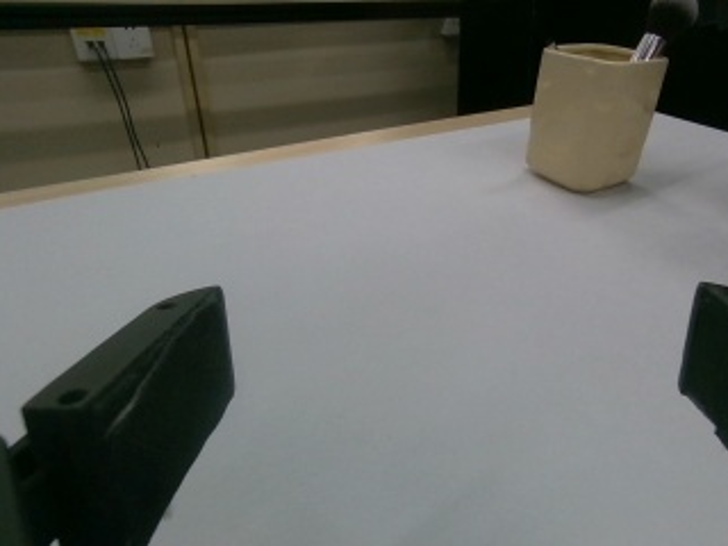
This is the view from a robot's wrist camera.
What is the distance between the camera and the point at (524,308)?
28.0 cm
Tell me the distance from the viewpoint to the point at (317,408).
22.1 cm
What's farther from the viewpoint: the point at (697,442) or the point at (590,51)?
the point at (590,51)
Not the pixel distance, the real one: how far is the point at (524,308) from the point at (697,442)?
10.9 cm
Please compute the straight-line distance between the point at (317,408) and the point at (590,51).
39.6 cm
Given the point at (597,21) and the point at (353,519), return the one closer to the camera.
the point at (353,519)
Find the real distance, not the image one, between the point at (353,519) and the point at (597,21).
122.0 cm
